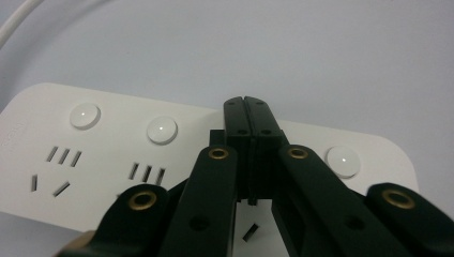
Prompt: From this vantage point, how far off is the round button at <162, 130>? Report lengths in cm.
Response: about 11.2 cm

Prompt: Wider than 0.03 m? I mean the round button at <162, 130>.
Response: no

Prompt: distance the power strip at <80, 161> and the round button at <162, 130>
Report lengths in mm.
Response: about 40 mm

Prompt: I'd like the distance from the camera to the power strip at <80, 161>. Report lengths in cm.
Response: about 10.8 cm

